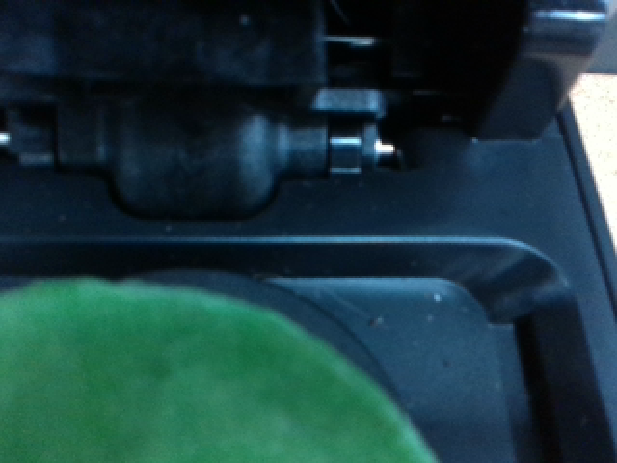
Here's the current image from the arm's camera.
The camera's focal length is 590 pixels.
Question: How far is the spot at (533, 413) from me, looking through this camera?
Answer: ~8 centimetres

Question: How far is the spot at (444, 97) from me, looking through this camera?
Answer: ~10 centimetres

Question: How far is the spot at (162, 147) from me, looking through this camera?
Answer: ~8 centimetres

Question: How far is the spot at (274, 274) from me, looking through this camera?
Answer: ~9 centimetres

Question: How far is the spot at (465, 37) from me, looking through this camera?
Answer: ~9 centimetres

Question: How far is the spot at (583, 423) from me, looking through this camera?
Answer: ~7 centimetres

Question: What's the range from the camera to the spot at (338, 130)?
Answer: ~9 centimetres

